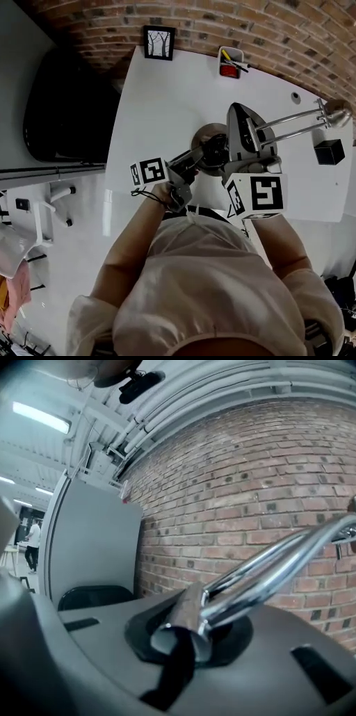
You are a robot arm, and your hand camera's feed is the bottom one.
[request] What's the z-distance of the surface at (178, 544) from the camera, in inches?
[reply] It's roughly 21.9 in from the lens.
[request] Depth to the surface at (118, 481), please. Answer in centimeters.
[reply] I'd say 182.0 cm.
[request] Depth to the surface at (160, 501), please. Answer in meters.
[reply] About 0.734 m.
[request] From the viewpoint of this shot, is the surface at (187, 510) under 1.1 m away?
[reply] yes
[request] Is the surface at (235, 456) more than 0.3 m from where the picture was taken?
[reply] yes
